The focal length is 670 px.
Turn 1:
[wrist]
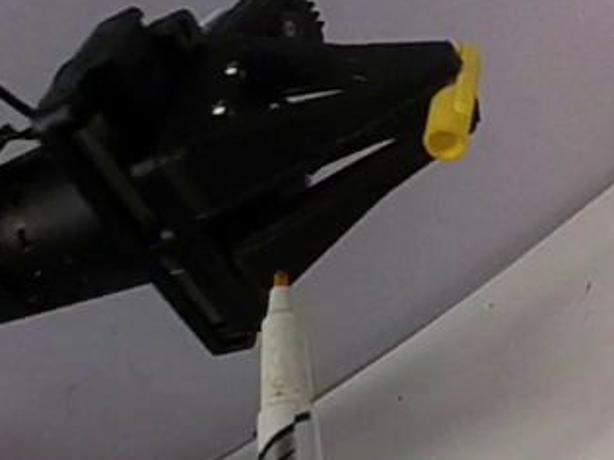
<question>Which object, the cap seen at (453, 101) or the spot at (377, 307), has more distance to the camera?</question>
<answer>The spot at (377, 307) is the farther one.</answer>
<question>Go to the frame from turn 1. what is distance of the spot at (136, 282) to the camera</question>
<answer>Estimated at 19.7 centimetres.</answer>
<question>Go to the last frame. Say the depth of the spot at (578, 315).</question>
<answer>Approximately 58.8 centimetres.</answer>
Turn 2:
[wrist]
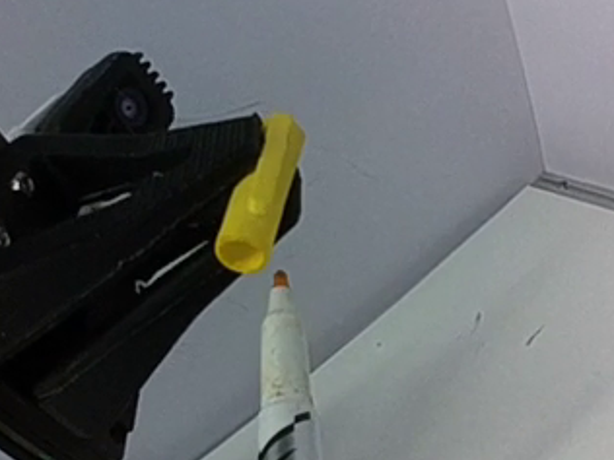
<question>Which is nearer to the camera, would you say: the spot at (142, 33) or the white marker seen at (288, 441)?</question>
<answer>Looks like the white marker seen at (288, 441).</answer>
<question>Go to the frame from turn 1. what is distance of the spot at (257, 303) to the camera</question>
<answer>It's roughly 19.3 centimetres from the lens.</answer>
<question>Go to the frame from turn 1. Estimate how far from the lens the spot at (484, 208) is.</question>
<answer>Roughly 67.7 centimetres.</answer>
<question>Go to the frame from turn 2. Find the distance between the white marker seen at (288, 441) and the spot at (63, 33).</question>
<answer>Roughly 44.4 centimetres.</answer>
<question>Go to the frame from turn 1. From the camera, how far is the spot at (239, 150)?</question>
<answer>16.5 centimetres from the camera.</answer>
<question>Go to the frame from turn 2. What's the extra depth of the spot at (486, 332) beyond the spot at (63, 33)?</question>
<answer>Approximately 13.6 centimetres.</answer>
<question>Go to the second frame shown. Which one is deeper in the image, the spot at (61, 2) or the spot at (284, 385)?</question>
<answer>I think the spot at (61, 2).</answer>
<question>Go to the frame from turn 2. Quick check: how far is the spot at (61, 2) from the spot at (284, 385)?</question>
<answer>43.6 centimetres or so.</answer>
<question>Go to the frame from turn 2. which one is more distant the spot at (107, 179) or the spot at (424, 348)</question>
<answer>The farther one is the spot at (424, 348).</answer>
